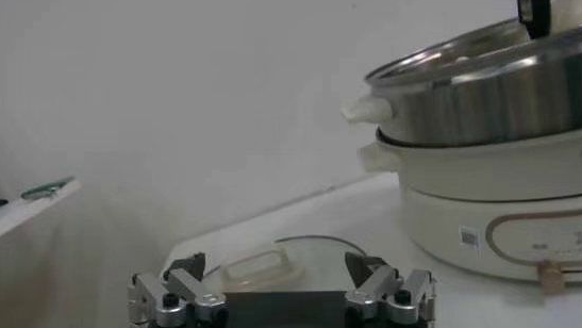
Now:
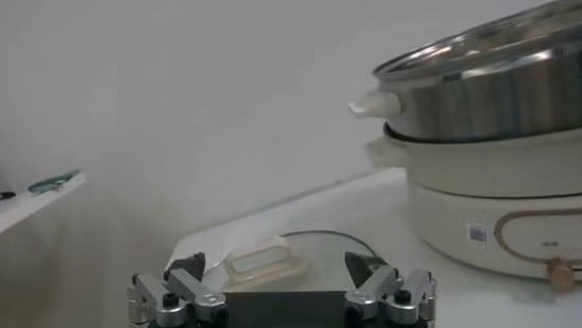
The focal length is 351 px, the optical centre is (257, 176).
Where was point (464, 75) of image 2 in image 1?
[453, 80]
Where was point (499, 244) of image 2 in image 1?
[490, 247]
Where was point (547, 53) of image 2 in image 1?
[533, 59]
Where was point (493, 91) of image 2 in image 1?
[482, 96]
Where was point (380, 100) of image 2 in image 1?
[372, 106]
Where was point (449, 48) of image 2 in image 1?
[439, 54]
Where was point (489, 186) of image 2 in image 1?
[480, 190]
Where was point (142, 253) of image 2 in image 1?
[136, 260]
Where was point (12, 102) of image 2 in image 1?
[6, 109]
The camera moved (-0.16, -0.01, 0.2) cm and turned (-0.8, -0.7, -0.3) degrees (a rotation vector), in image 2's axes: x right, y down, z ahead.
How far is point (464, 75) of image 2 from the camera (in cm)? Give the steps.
Same point in image 1: (453, 80)
Lens distortion: small
Corrected for the turn = (453, 80) rotated by (0.8, 0.7, 0.3) degrees = (460, 75)
Disparity in x = 460 - 464 = -4 px, too small to triangulate
Estimated depth: about 28.4 cm
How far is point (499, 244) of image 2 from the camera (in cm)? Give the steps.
Same point in image 1: (490, 247)
Lens distortion: small
Corrected for the turn = (490, 247) rotated by (0.8, 0.7, 0.3) degrees = (495, 244)
Disparity in x = 495 - 499 = -4 px, too small to triangulate
Estimated depth: about 32.1 cm
